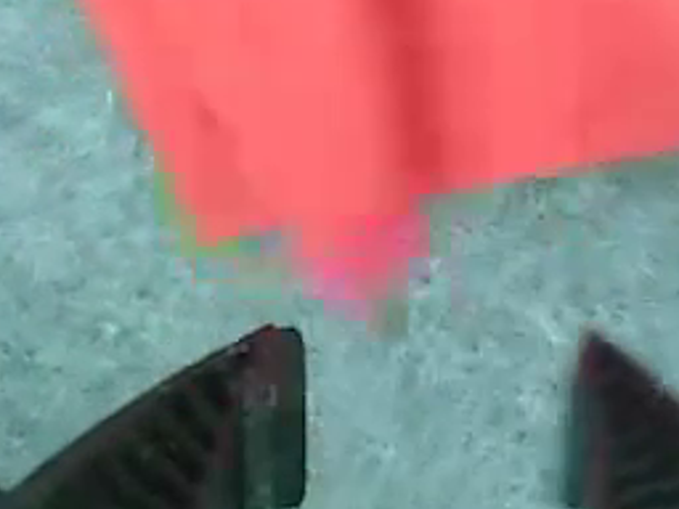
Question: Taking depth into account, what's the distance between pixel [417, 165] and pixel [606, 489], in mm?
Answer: 99 mm

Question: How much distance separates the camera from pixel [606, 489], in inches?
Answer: 4.2 in

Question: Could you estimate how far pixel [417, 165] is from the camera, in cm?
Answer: 19.8 cm

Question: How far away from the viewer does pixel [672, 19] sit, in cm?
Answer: 17.4 cm

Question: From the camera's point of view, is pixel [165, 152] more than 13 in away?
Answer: Nope

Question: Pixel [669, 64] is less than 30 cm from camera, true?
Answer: Yep

